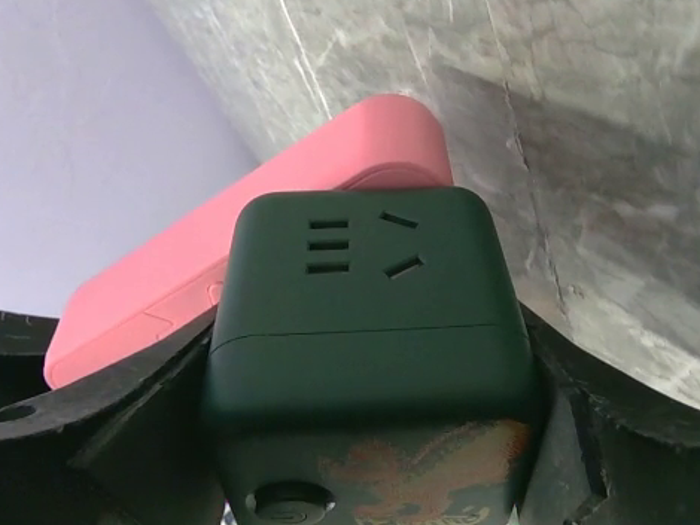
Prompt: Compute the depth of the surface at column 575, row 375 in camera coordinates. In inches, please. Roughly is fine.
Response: 3 in

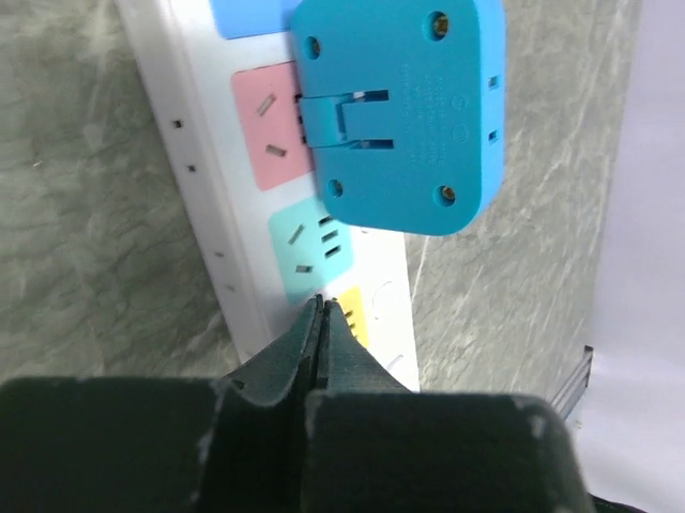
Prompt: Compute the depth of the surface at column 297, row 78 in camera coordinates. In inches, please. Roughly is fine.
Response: 5 in

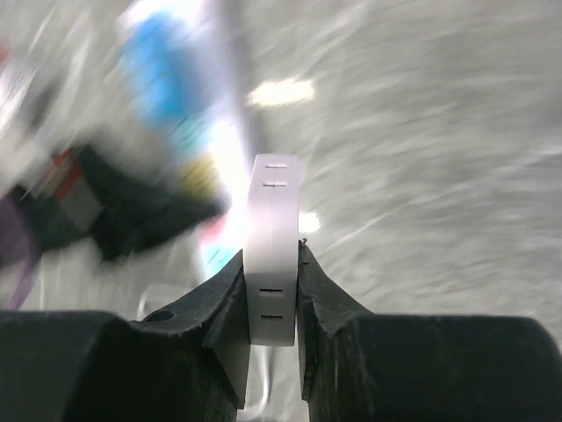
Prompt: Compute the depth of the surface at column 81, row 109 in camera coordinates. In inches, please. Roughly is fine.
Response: 14 in

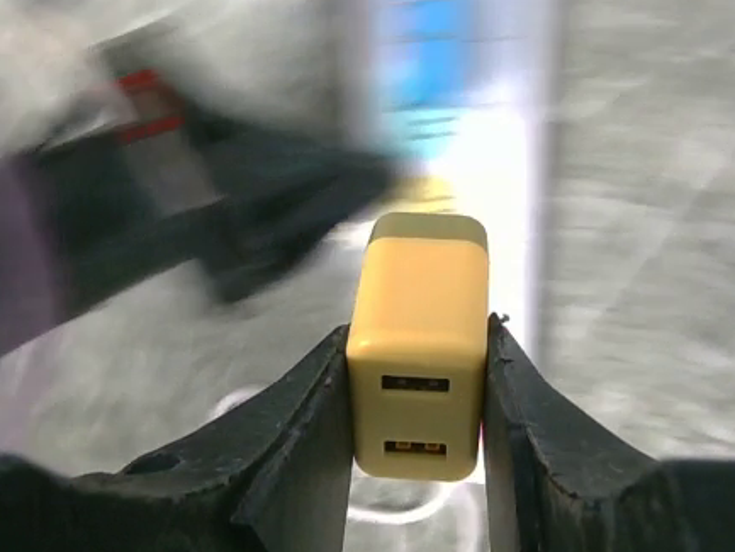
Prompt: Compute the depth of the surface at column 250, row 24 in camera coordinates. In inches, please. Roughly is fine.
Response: 13 in

